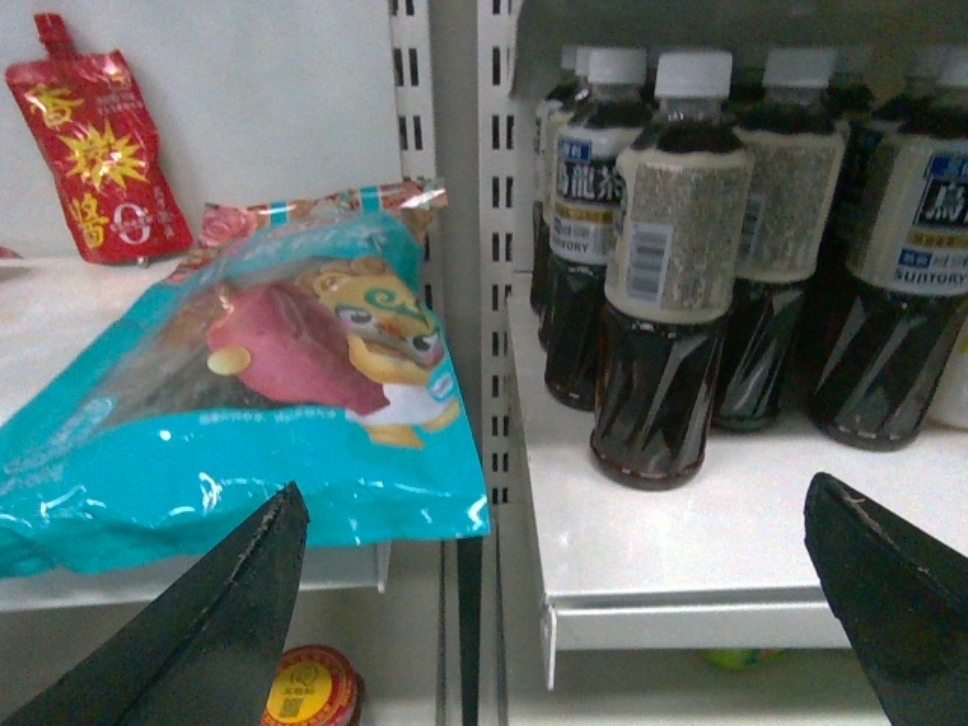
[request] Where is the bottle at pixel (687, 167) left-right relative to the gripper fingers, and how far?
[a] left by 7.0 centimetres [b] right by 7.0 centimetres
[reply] b
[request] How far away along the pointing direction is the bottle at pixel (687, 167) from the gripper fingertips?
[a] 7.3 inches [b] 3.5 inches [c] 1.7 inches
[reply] a
